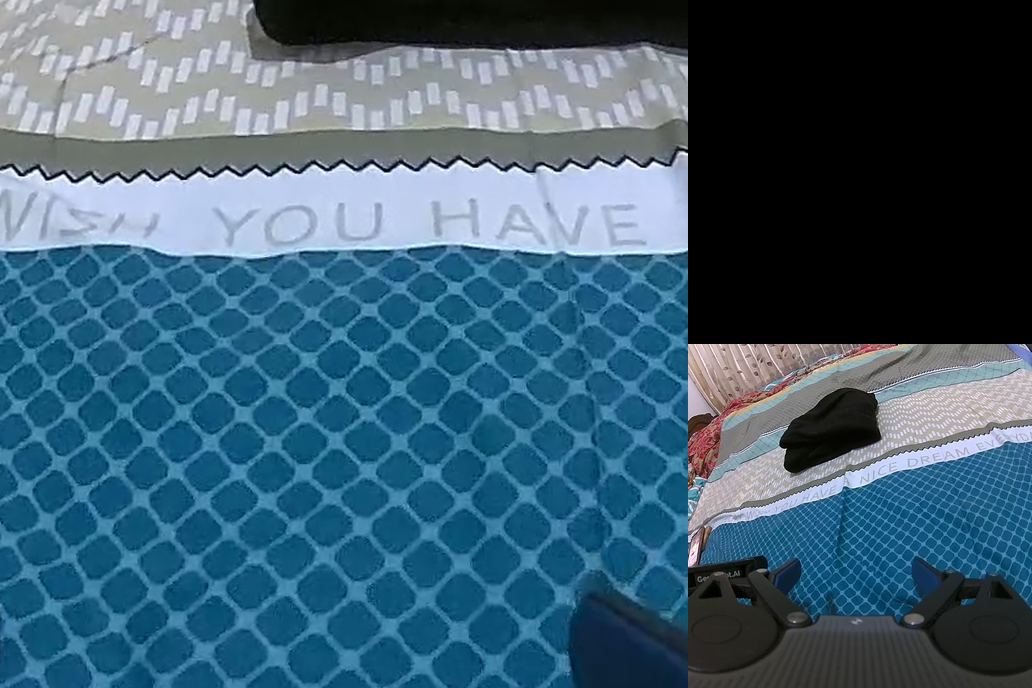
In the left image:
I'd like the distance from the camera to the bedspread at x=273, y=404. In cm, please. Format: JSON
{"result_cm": 23.2}

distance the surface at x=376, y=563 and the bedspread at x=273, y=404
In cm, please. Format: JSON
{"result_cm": 5.2}

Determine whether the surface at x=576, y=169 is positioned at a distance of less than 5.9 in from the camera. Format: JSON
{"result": false}

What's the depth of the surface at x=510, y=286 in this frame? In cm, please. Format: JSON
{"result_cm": 25.5}

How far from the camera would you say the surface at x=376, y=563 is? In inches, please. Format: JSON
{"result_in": 8.0}

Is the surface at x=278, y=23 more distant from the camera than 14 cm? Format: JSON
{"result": true}

